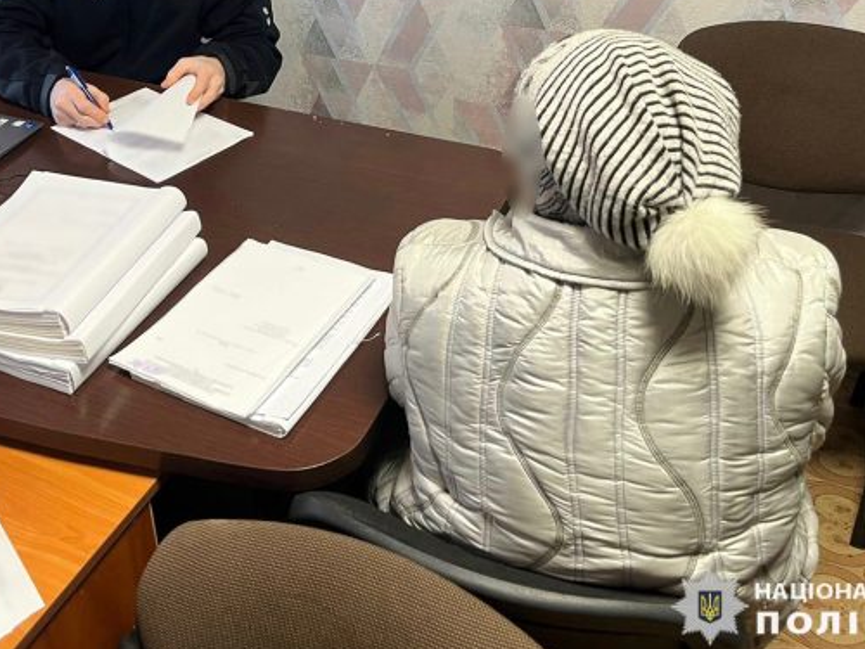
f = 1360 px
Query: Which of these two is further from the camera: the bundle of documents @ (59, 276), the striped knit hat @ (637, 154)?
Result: the bundle of documents
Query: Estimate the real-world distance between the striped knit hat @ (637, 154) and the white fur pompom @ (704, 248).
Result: roughly 0.10 meters
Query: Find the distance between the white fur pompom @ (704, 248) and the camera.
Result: roughly 1.14 meters
